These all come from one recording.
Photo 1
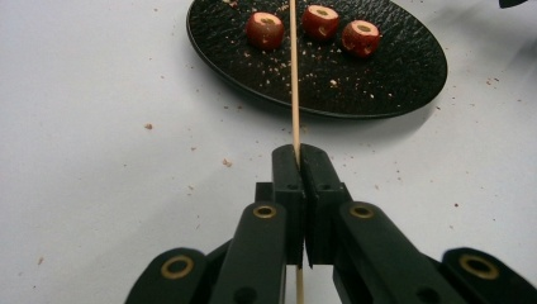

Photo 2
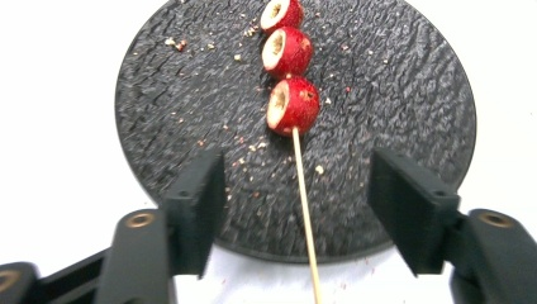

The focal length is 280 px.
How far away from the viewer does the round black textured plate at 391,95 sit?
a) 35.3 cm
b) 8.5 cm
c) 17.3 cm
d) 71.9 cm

c) 17.3 cm

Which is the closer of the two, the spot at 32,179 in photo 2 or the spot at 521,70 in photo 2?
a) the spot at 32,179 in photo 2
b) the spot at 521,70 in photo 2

a) the spot at 32,179 in photo 2

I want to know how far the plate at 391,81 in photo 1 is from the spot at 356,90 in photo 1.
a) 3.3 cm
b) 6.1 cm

a) 3.3 cm

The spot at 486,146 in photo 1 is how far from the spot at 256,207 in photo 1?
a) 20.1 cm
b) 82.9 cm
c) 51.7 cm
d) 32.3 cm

a) 20.1 cm

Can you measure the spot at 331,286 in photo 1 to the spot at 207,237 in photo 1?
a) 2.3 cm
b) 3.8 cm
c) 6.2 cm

c) 6.2 cm

